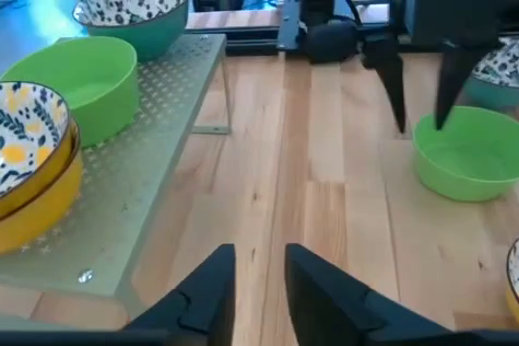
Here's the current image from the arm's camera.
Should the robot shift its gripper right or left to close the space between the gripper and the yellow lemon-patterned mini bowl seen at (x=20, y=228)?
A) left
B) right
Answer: A
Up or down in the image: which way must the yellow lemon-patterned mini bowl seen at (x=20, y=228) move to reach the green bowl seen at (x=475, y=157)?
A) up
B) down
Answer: A
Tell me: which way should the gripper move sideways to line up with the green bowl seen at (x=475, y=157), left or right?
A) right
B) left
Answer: A
